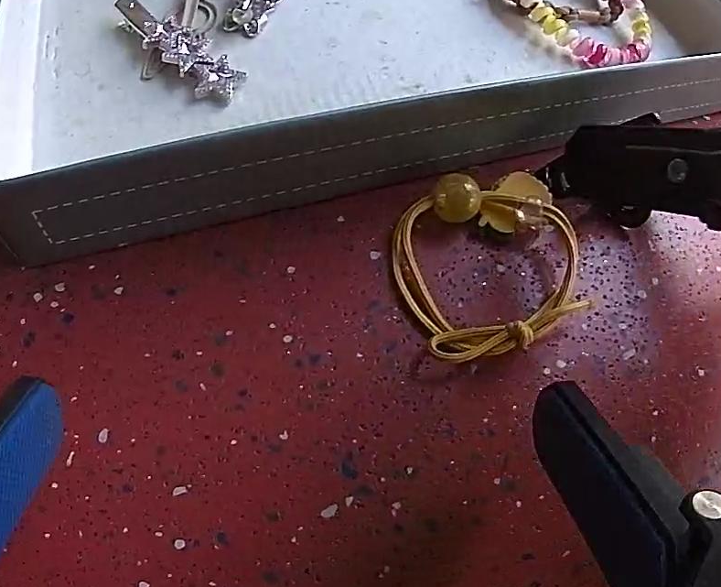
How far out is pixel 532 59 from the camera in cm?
18.9

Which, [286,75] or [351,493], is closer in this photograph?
[351,493]

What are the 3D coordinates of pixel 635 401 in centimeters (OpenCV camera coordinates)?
(7.5, 3.1, 13.9)

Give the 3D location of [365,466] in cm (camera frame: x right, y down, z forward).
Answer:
(0.2, 4.0, 12.5)

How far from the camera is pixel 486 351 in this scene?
0.131m

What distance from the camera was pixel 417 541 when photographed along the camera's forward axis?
0.389 feet

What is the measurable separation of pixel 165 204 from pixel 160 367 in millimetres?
40

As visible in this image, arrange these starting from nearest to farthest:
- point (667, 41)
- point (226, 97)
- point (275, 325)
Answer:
point (275, 325), point (226, 97), point (667, 41)

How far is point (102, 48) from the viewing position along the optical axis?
0.171 m

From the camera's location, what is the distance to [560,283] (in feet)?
0.500

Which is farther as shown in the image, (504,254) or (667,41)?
(667,41)

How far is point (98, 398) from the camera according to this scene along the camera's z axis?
0.124m

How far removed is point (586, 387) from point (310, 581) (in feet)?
0.271

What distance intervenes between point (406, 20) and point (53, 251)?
0.477ft

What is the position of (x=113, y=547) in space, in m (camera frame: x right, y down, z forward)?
(-0.053, 0.059, 0.109)

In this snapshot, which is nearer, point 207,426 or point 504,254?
point 207,426

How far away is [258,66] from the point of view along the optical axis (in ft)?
0.565

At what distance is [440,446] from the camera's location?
129mm

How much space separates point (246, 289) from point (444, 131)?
65mm

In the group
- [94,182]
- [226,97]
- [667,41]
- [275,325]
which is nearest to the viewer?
[94,182]

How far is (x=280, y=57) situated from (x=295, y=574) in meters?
0.154

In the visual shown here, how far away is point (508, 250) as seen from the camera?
0.155 m

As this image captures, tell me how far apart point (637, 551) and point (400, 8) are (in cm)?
19.1
